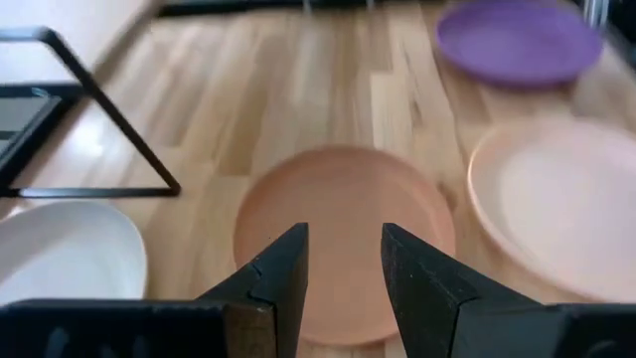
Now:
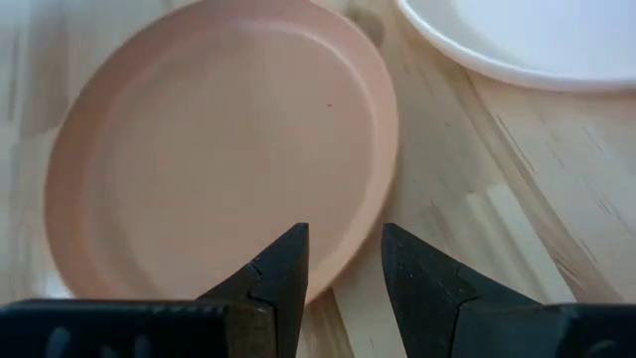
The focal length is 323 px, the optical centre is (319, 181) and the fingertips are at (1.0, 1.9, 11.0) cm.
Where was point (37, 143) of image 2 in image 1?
[226, 183]
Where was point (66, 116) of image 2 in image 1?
[255, 181]
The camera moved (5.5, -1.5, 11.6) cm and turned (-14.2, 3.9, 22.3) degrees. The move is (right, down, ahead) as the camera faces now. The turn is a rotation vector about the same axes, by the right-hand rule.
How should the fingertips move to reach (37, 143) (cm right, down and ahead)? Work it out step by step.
In image 1: (226, 183)
Lens distortion: small
Without the rotation = (226, 183) rotated by (14.2, -3.9, -22.3) degrees = (193, 144)
Parallax in x = 193 - 37 = 156 px
Pixels from centre = 193 - 319 = -126 px
Depth = (focal length * move right - pixels from centre * move ahead) / parallax = (323 * 5.5 - (-126) * 11.6) / 156 = (1776.5 - (-1461.6)) / 156 = 3238.1 / 156 = 20.8 cm
Right of the camera ~ -18.5 cm
Down from the camera ~ -2.5 cm
Offset = (right, down, depth) - fingertips = (-18.5, -2.5, 20.8) - (1.0, 1.9, 11.0) = (-19.5, -4.4, 9.8) cm
Between the fingers? no
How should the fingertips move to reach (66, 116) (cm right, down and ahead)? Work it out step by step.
In image 1: (255, 181)
Lens distortion: small
Without the rotation = (255, 181) rotated by (14.2, -3.9, -22.3) degrees = (220, 131)
Parallax in x = 220 - 66 = 154 px
Pixels from centre = 220 - 319 = -99 px
Depth = (focal length * move right - pixels from centre * move ahead) / parallax = (323 * 5.5 - (-99) * 11.6) / 154 = (1776.5 - (-1148.4)) / 154 = 2924.9 / 154 = 19.0 cm
Right of the camera ~ -15.2 cm
Down from the camera ~ -3.9 cm
Offset = (right, down, depth) - fingertips = (-15.2, -3.9, 19.0) - (1.0, 1.9, 11.0) = (-16.2, -5.8, 8.0) cm
Between the fingers? no
